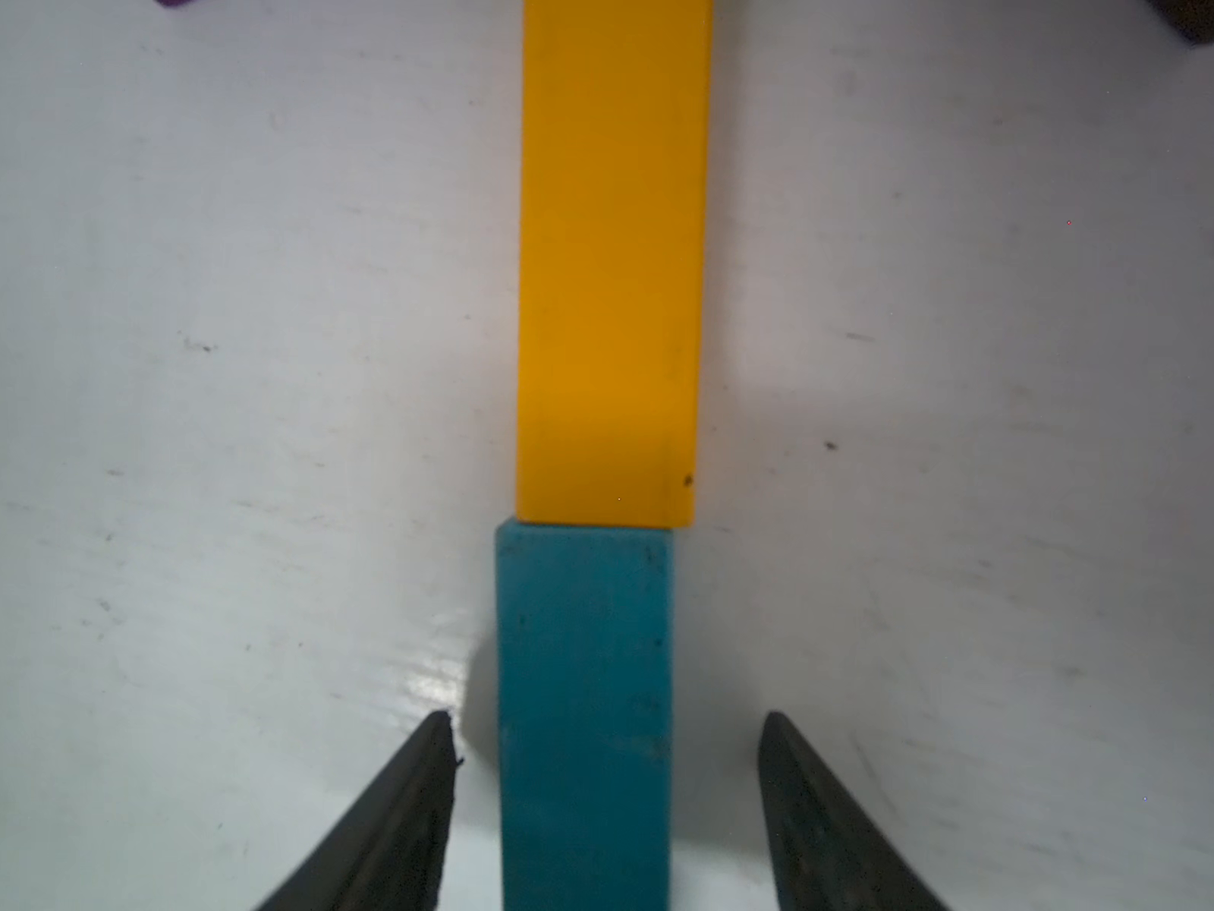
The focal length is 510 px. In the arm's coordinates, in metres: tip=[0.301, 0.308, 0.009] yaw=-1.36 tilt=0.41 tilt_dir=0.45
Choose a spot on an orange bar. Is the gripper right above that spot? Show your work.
Orange bar: at (610, 260)
Spot straight below the gripper: (598, 743)
Error right in the image ~ 0.003 m
Error up in the image ~ 0.078 m
Image right, in the arm's axes = (cos(yaw), sin(yaw)) = (cos(-1.36), sin(-1.36)) = (0.209, -0.978)
Image up, in the arm's axes = (-sin(yaw), cos(yaw)) = (0.978, 0.209)
Move = error right * image right + error up * image up = 0.003 * (0.209, -0.978) + 0.078 * (0.978, 0.209) = (0.077, 0.013) m
Goal = tip + move = (0.301, 0.308) + (0.077, 0.013) = (0.378, 0.321) m
Length of the move = sqrt(0.077**2 + 0.013**2) = 0.078 m
Lined up (within 0.02 m)? 0.078 >= 0.02, so no
